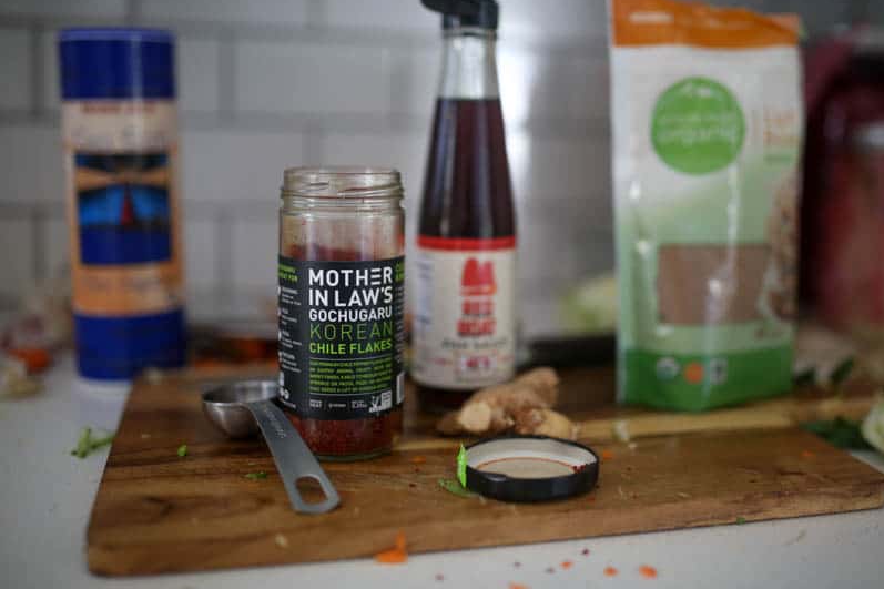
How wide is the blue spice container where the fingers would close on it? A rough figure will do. 6cm
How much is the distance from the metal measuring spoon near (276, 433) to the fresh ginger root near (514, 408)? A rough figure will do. 12cm
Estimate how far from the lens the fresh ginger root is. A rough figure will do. 71cm
